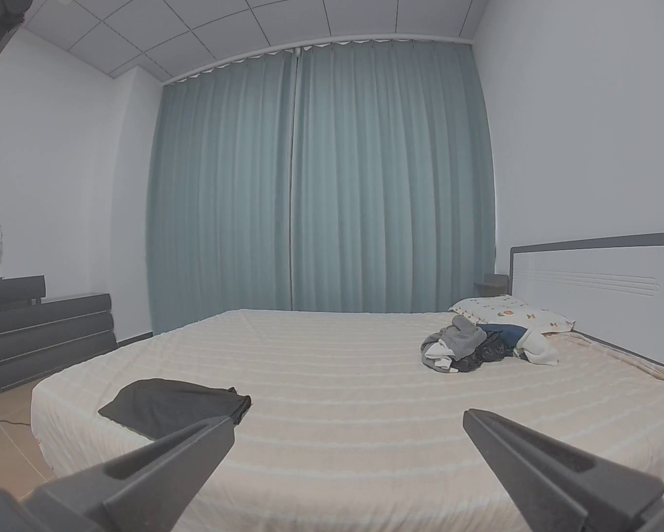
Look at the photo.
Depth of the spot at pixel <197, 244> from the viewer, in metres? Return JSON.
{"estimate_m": 2.242}
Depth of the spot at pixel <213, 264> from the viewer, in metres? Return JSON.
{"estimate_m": 2.219}
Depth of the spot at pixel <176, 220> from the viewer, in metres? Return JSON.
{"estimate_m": 2.280}
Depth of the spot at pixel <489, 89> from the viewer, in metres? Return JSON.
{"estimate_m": 1.687}
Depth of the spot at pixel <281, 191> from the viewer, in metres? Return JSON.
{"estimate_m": 2.105}
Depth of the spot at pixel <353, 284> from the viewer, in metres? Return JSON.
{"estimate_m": 2.022}
